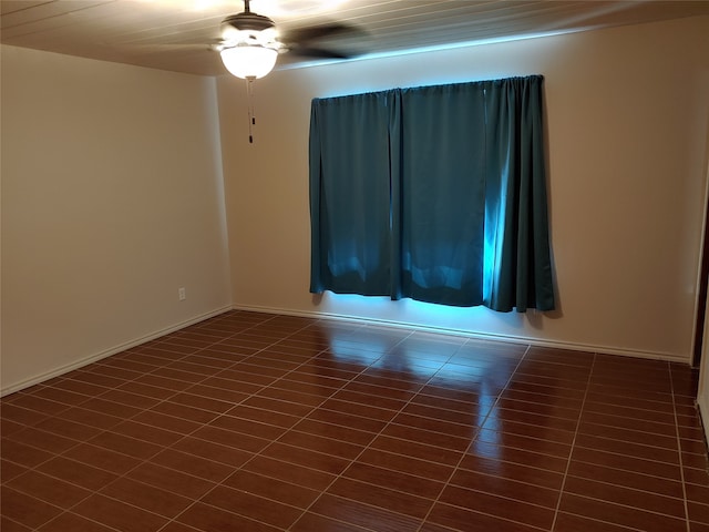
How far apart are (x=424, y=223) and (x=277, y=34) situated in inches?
73.3

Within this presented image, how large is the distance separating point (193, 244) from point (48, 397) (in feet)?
6.30

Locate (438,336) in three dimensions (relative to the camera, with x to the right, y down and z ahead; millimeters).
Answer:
(713, 600, 4562)

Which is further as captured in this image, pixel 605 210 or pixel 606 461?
pixel 605 210

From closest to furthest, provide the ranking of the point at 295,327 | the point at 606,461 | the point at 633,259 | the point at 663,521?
the point at 663,521, the point at 606,461, the point at 633,259, the point at 295,327

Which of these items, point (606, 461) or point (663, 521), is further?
point (606, 461)

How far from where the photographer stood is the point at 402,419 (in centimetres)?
314

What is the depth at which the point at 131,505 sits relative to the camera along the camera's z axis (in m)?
2.42

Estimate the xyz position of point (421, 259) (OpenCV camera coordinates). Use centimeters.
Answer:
(57, -5, 454)

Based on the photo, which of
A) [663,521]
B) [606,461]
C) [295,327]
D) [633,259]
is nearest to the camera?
[663,521]

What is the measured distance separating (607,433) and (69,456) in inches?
114

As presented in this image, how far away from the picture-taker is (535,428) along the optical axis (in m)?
2.98

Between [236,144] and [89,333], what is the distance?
2.24 m

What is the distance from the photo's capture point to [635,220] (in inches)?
149

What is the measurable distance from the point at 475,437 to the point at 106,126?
353 centimetres

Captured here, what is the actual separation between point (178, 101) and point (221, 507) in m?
3.67

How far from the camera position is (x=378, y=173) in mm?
4598

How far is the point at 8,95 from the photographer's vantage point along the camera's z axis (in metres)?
3.51

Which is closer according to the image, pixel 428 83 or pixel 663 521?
pixel 663 521

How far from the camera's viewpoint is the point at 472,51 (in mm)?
4129

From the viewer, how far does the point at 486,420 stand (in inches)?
121

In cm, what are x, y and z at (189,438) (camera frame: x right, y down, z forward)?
(-93, 97, 301)

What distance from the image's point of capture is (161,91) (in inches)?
183
